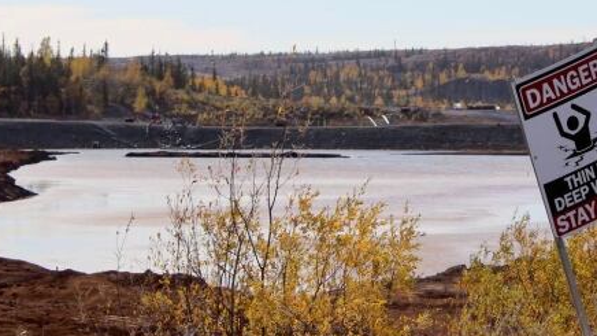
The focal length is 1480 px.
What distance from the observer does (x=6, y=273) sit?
2356 cm

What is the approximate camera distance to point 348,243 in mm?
11650

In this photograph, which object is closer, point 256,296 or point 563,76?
point 563,76

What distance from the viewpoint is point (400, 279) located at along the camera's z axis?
39.4 ft

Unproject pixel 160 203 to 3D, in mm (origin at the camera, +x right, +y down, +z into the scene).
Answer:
(-3809, 983, 41122)

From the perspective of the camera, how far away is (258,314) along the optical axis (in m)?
10.9

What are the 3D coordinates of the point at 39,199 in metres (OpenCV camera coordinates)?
(-7.86, 0.95, 45.09)

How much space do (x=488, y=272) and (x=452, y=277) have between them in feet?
34.0

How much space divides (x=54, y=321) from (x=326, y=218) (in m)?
6.84

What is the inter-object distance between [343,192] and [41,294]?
24850 mm

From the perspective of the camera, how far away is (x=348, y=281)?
11.5 meters

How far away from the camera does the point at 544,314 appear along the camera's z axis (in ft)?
40.8

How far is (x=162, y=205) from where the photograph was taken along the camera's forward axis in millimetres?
40620

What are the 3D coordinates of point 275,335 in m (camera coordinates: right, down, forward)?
(-0.16, 1.20, 10.65)

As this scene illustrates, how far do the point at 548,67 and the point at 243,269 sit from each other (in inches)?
141

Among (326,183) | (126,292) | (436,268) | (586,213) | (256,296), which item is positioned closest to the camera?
(586,213)

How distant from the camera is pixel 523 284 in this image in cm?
1305

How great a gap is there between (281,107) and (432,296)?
9233 millimetres

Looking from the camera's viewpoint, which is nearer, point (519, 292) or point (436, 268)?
point (519, 292)

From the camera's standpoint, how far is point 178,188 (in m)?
49.3

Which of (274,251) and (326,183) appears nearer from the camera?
(274,251)

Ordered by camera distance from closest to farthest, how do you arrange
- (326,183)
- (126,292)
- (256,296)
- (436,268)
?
(256,296)
(126,292)
(436,268)
(326,183)

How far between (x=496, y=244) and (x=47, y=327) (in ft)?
42.5
